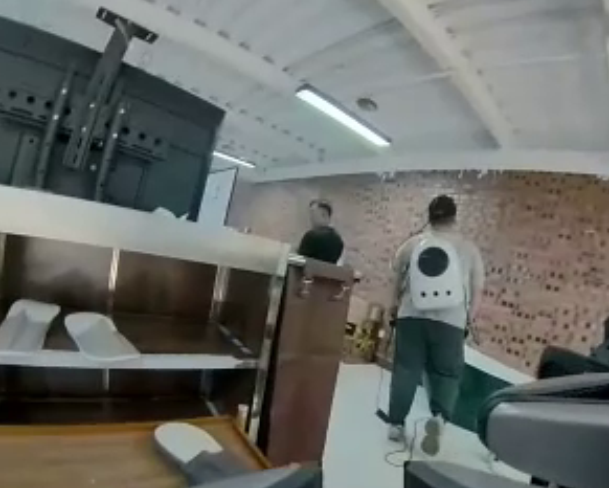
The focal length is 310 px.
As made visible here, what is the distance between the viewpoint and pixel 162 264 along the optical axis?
106.1 centimetres

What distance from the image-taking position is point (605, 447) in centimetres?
5.4

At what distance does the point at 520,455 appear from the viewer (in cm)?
7.5

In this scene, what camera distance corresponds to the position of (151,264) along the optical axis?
1.044 m

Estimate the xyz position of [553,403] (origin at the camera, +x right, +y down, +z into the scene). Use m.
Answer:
(0.084, 0.052, 0.077)

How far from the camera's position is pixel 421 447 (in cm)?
175.6

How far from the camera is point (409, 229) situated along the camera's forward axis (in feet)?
12.442

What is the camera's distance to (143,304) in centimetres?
103.0

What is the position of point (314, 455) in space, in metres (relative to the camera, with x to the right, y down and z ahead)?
(0.013, 0.697, 0.902)

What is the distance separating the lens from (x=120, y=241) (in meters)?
0.606

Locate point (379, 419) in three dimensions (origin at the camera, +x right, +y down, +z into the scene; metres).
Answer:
(0.560, 1.362, 2.146)

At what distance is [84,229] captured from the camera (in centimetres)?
56.8
